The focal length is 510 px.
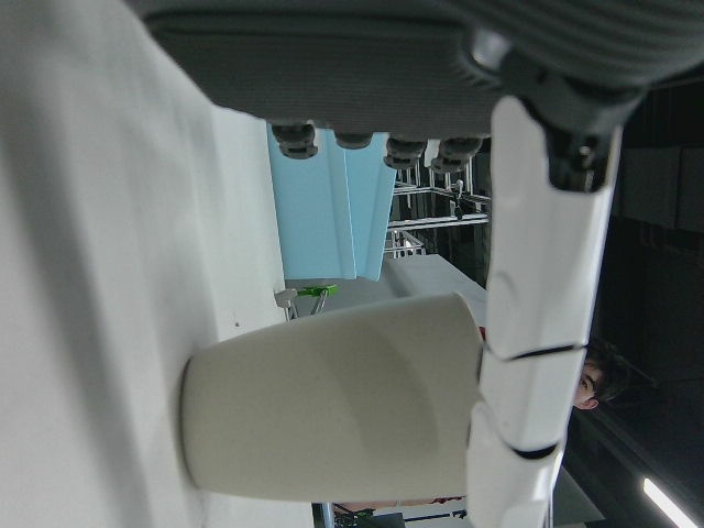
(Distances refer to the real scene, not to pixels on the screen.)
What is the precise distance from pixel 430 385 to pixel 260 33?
0.393 ft

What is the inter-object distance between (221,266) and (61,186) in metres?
0.157

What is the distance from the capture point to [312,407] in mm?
165

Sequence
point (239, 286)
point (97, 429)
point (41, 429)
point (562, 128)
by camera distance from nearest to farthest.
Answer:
point (562, 128), point (41, 429), point (97, 429), point (239, 286)

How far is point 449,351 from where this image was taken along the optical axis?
0.167 meters

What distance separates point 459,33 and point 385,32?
1.1cm

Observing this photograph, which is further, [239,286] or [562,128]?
[239,286]

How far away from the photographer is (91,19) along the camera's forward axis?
5.41 inches

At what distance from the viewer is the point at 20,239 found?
0.096 metres

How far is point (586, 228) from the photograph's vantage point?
7.8 cm

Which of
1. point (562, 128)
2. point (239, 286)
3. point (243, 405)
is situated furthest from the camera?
point (239, 286)

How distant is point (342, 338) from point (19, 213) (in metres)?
0.106

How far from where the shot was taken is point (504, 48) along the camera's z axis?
2.92 inches

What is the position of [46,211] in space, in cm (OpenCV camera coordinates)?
(-6.4, -1.1, 10.5)

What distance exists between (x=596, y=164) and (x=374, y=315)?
0.389ft

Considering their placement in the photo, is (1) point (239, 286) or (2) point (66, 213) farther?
(1) point (239, 286)

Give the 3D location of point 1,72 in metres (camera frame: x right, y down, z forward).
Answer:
(-0.066, -0.036, 0.095)

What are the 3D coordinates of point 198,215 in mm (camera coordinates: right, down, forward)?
(-71, -22, 232)

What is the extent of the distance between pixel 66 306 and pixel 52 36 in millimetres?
61

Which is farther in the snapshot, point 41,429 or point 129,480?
point 129,480

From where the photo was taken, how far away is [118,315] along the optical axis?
0.135 metres

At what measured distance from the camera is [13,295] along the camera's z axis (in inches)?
3.62

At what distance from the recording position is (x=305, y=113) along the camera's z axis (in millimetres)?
97
